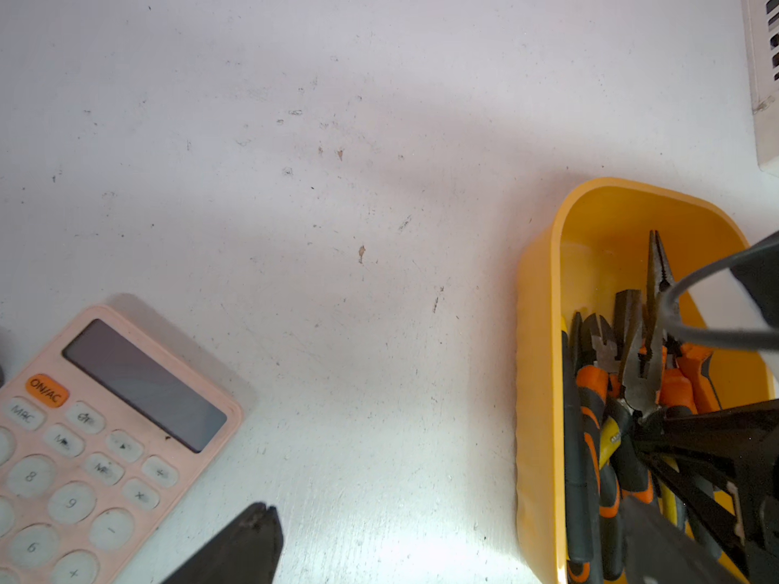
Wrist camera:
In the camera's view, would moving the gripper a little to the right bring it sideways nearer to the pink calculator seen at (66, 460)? no
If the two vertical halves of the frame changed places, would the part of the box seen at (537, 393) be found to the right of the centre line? no
